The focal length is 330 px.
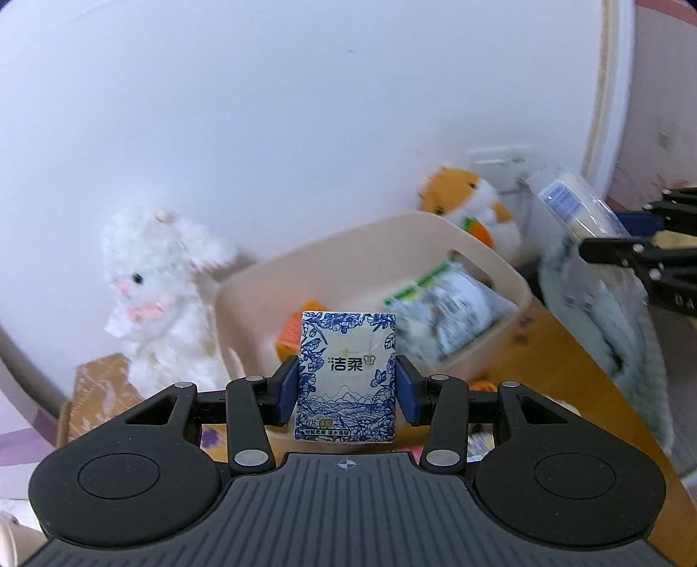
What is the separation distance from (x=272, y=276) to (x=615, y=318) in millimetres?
646

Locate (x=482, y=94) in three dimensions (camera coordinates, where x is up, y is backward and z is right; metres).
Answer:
(0.327, -0.440, 0.218)

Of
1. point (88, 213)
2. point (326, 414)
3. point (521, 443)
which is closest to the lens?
point (521, 443)

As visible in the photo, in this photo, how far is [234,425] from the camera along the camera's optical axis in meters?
0.07

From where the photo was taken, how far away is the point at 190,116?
277mm

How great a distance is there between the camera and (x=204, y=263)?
32.5cm

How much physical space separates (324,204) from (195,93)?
0.23m

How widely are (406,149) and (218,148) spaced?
28.0 cm

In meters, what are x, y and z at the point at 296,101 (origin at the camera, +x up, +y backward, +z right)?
(0.224, -0.336, -0.066)

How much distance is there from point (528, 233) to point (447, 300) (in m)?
0.44

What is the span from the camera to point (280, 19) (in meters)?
0.26

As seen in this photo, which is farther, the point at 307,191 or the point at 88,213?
the point at 307,191

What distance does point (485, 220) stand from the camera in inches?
17.54

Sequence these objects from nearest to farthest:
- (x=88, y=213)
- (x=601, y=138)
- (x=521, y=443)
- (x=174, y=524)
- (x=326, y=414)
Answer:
(x=174, y=524), (x=521, y=443), (x=326, y=414), (x=88, y=213), (x=601, y=138)

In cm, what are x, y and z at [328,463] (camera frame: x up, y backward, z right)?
(-3.7, -6.2, -0.5)

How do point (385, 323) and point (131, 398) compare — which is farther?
point (131, 398)

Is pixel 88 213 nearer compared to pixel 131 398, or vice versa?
pixel 88 213

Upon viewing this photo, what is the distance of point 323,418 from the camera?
4.92 inches

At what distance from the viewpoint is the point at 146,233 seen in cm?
28.4

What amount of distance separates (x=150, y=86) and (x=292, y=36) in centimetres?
16.7

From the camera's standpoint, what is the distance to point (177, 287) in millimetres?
310

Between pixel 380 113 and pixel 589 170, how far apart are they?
0.60 meters

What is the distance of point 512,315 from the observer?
30.9cm
